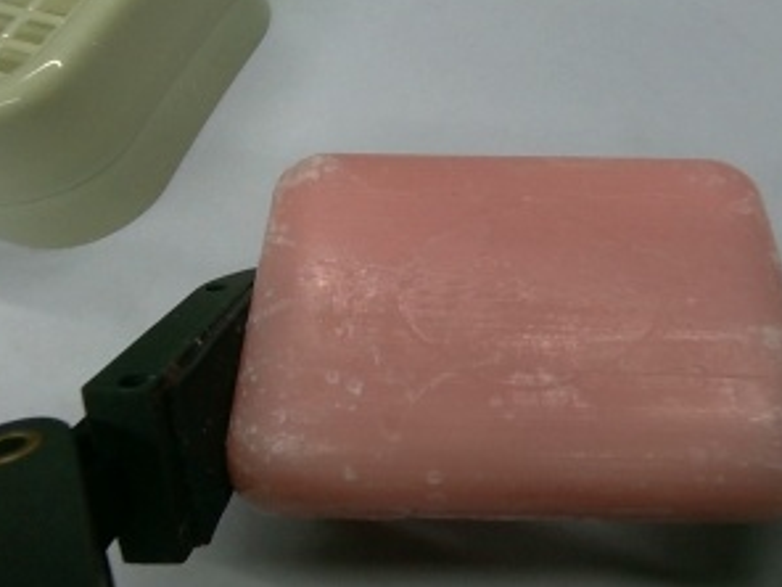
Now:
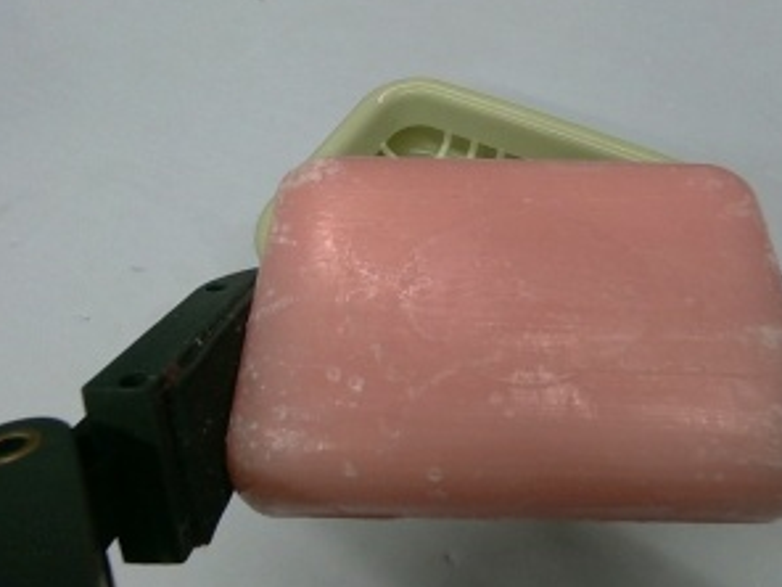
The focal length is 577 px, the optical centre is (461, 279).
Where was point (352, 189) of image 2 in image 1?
moved
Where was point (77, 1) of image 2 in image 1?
out of view
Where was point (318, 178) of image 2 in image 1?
moved
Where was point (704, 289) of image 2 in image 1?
moved
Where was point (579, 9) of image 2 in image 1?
out of view
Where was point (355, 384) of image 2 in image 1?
moved
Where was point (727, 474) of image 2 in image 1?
moved
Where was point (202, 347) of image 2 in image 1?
on the gripper
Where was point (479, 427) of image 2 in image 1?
moved
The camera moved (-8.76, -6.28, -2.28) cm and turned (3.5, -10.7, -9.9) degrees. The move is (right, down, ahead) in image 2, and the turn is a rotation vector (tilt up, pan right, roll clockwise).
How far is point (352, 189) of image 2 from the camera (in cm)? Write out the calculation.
Same point in image 1: it moved, so can't triangulate
Depth by eye ≈ 8.6 cm
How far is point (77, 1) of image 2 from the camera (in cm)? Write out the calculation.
Same point in image 1: out of view, so can't triangulate
Depth by eye ≈ 29.1 cm
